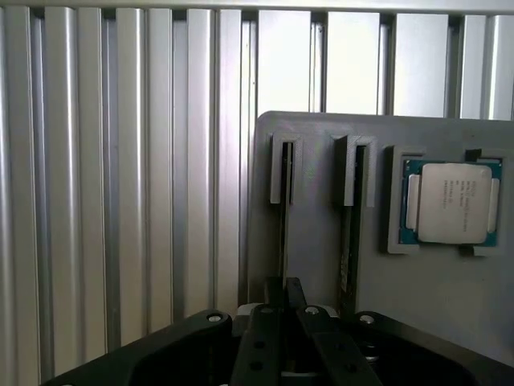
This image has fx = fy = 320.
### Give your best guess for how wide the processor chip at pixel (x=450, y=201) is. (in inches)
Roughly 2.0 in.

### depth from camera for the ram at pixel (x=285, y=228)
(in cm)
The camera is 16.3 cm from the ram at pixel (x=285, y=228).

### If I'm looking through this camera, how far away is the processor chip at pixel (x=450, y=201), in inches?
It's roughly 6.4 in from the lens.

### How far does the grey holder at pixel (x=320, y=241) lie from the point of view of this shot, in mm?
Around 177 mm.

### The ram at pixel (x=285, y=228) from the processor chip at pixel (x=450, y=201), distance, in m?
0.087 m

